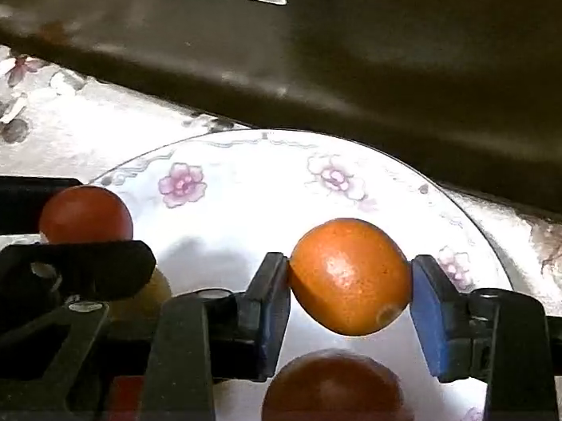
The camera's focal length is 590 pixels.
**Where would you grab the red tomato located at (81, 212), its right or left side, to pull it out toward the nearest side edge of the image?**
Left

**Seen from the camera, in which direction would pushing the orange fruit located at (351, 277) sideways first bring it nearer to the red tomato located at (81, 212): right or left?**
Left

